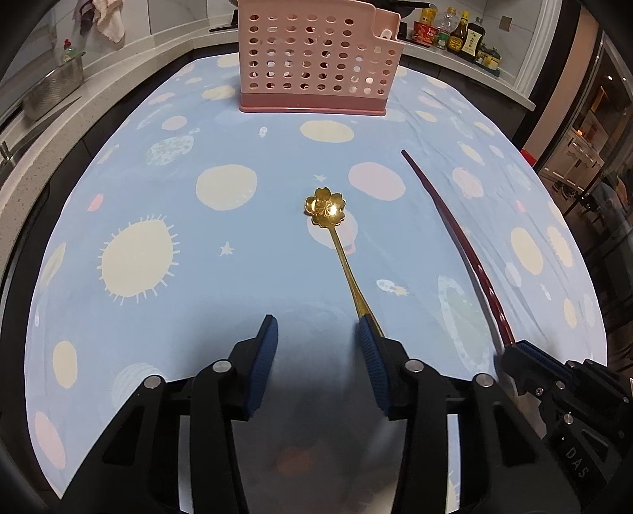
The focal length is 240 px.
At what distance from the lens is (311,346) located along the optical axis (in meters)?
0.121

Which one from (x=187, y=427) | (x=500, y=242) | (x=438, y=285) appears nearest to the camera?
(x=187, y=427)

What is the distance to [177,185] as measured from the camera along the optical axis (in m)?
0.168

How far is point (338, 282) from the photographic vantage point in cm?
14.1

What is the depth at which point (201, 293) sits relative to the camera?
0.128 m

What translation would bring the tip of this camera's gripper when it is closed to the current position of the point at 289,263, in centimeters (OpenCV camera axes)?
(-1.6, -3.0, 1.4)

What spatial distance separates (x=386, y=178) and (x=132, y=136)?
0.966ft

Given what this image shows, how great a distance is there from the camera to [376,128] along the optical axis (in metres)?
0.239

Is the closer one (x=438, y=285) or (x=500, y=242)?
(x=438, y=285)

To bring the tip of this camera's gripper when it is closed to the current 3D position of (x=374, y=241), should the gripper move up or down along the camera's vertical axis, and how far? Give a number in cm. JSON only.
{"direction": "up", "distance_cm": 4.5}

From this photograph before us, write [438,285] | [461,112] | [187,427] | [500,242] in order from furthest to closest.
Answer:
[461,112] > [500,242] > [438,285] > [187,427]

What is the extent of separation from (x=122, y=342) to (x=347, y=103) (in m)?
0.314

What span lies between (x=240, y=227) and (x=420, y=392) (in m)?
0.137

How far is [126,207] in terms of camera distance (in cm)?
15.2

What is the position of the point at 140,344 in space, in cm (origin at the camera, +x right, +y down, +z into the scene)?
(-10.3, 5.1, 10.7)

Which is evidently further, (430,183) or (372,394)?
(430,183)

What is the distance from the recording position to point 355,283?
142 millimetres

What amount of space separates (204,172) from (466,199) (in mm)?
237

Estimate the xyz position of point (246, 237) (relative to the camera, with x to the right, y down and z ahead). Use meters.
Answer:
(-0.045, -0.012, 0.151)

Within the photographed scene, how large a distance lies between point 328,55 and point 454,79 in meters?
0.731

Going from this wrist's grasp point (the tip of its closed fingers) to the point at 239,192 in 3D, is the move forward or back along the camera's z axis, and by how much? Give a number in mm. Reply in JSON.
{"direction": "forward", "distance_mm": 39}

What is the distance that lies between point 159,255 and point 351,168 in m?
0.163

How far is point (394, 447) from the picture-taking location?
94 mm

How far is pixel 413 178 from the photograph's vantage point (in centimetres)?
19.9

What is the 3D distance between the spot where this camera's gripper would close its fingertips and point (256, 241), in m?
0.061

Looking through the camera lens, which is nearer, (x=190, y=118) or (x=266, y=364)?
(x=266, y=364)

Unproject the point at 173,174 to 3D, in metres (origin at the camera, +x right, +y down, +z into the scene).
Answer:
(-0.123, -0.070, 0.174)
